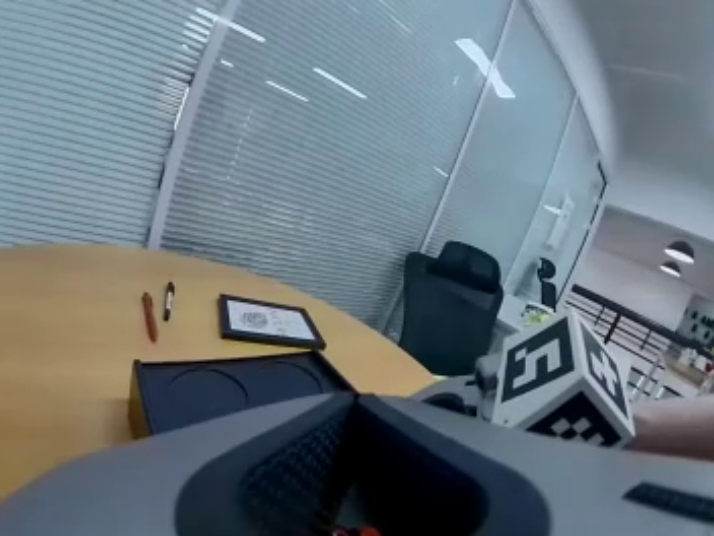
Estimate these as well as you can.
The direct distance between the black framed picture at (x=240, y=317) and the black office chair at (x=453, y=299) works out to 100.0 centimeters.
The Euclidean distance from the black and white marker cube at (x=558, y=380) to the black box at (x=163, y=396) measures 32.1 centimeters.
